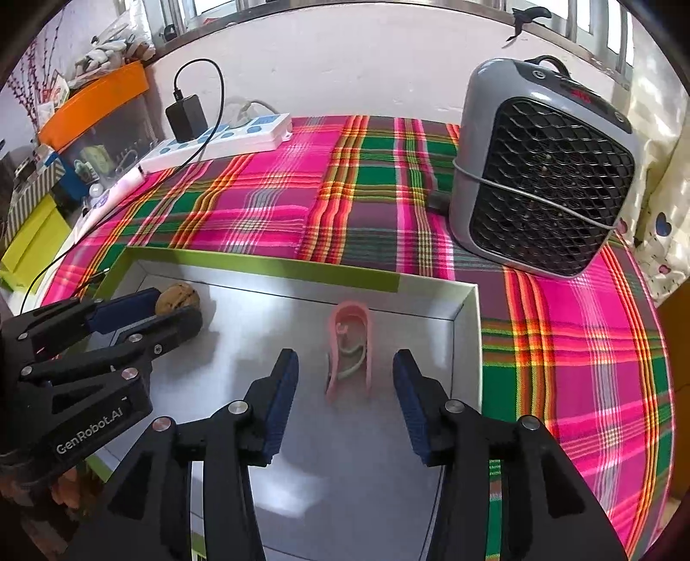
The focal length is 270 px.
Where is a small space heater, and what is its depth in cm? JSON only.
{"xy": [544, 162], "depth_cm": 9.3}
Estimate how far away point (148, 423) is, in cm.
11.5
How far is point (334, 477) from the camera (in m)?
0.102
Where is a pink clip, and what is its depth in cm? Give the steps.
Pixel: (348, 353)
Edge pixels: (330, 351), (370, 352)
Size in pixels = √((370 − 330)² + (352 − 351)²) = 40 px
True size ≈ 1.9 cm
Depth = focal length × true size ÷ size in pixels = 270 × 1.9 ÷ 40 = 12.8 cm
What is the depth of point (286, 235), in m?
0.191
